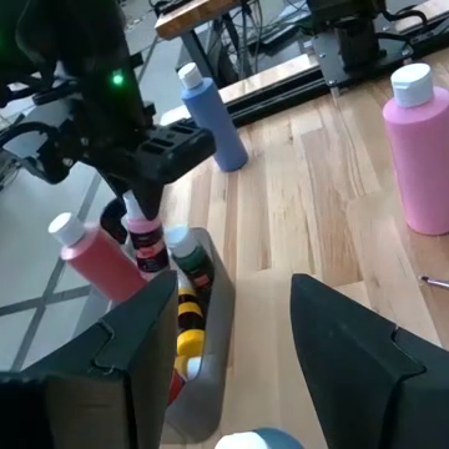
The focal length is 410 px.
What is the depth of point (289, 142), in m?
0.607
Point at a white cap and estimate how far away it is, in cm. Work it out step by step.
Position in the image: (412, 79)
Opposite edges: (409, 65), (415, 105)
Apparent size = sqrt((415 - 409)^2 + (105 - 65)^2) = 40 px
Actual size: about 3.1 cm
Distance = focal length * actual size / apparent size = 410 * 3.1 / 40 = 31.8 cm
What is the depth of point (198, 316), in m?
0.413
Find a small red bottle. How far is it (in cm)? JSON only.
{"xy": [92, 255], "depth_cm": 38.4}
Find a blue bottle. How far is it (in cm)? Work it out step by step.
Position in the image: (201, 97)
Opposite edges: (185, 65), (237, 169)
Apparent size = sqrt((237 - 185)^2 + (169 - 65)^2) = 116 px
Actual size: about 16.7 cm
Distance = focal length * actual size / apparent size = 410 * 16.7 / 116 = 59.0 cm
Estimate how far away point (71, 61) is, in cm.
27.9
